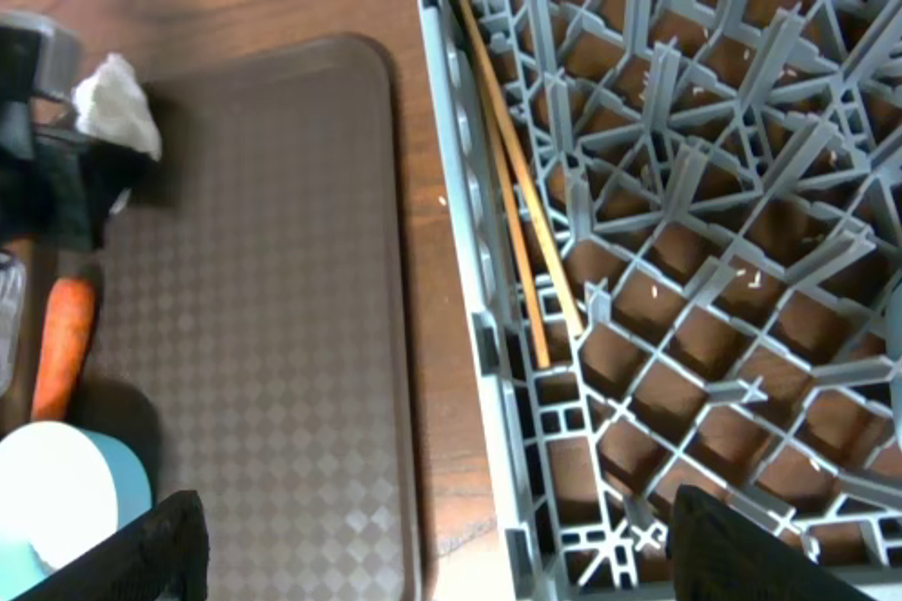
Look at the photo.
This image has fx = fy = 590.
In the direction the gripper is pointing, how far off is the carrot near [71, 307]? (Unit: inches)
12.3 inches
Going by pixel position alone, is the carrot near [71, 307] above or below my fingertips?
above
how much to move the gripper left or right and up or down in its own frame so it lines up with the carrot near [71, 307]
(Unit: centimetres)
26.9 centimetres left, then 9.2 centimetres down
